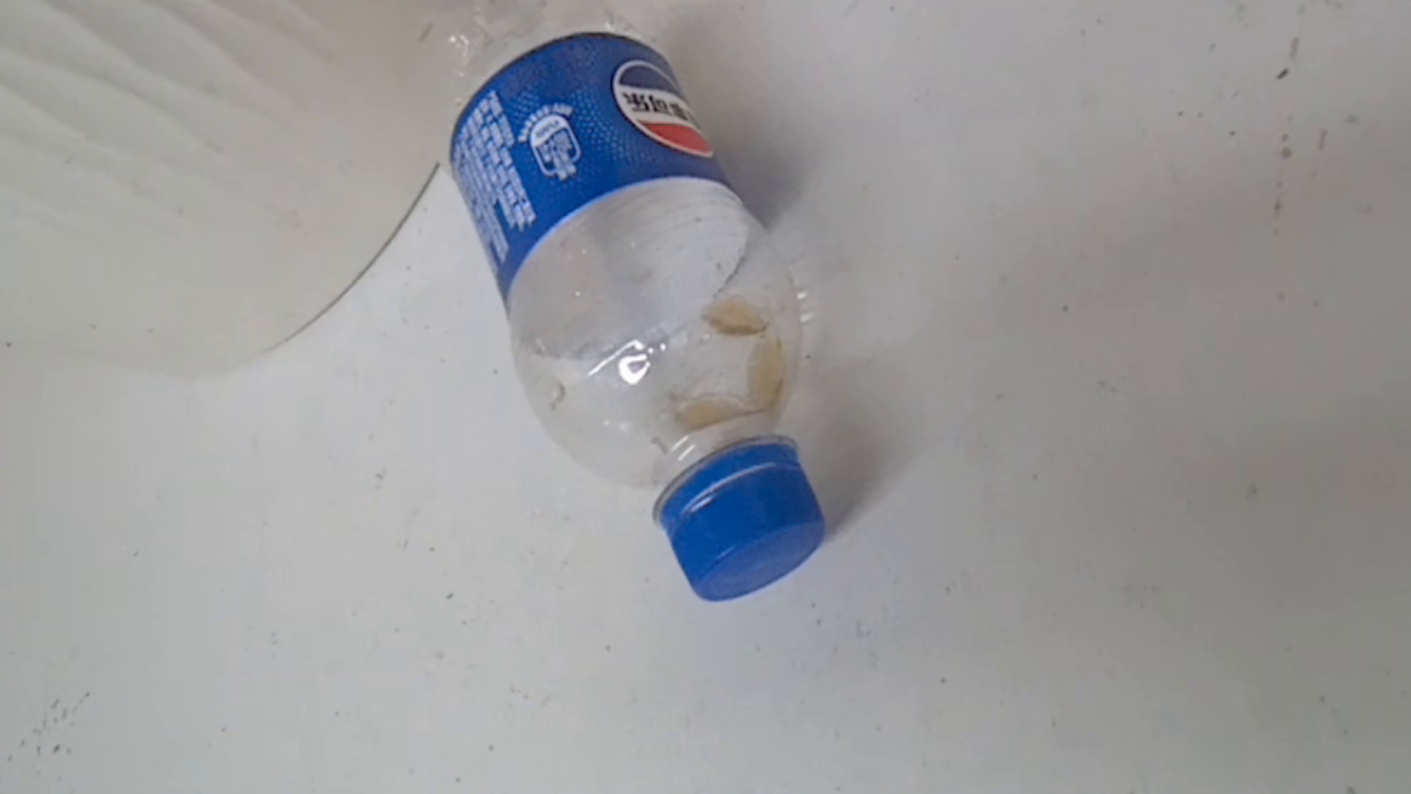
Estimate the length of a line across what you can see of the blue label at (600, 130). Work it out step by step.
Physical size ~ 5.1 cm
Endpoints: (466, 197), (679, 91)
Size in the image = sqrt((679 - 466)**2 + (197 - 91)**2) = 238 px
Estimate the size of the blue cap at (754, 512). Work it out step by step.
Physical size ~ 2.9 cm
Endpoints: (675, 553), (810, 485)
Size in the image = sqrt((810 - 675)**2 + (553 - 485)**2) = 151 px
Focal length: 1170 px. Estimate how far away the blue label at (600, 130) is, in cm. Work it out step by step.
Depth = focal length * physical size / size in the image = 1170 * 5.1 / 238 = 25.1 cm
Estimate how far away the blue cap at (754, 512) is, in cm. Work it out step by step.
Depth = focal length * physical size / size in the image = 1170 * 2.9 / 151 = 22.5 cm
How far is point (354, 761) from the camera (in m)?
0.308
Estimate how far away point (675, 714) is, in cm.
26.3
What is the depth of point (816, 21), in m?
0.291
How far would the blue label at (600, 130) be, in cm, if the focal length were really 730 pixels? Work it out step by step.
Depth = focal length * physical size / size in the image = 730 * 5.1 / 238 = 15.6 cm
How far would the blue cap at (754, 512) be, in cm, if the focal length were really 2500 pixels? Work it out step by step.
Depth = focal length * physical size / size in the image = 2500 * 2.9 / 151 = 48.0 cm
